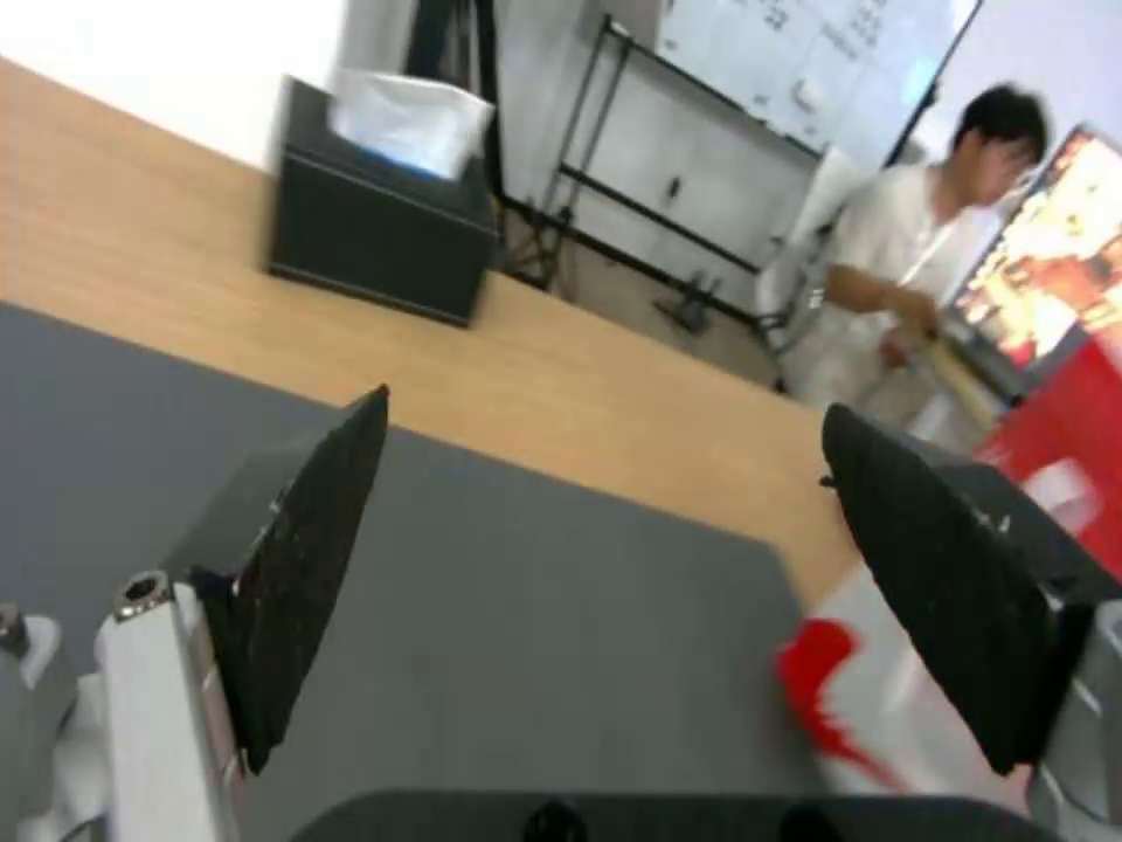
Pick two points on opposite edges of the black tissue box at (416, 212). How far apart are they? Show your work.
True span: about 18.4 cm
Edge pixels: (280, 176), (494, 234)
Span in pixels = sqrt((494 - 280)^2 + (234 - 176)^2) = 222 px
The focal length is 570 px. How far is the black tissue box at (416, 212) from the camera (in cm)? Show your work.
Distance from the camera = focal length * true span / span in pixels = 570 * 18.4 / 222 = 47.2 cm
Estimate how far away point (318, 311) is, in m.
0.501
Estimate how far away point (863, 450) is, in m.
0.115
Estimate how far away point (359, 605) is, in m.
0.351
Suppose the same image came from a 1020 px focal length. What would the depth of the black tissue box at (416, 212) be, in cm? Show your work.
Distance from the camera = focal length * true span / span in pixels = 1020 * 18.4 / 222 = 84.5 cm
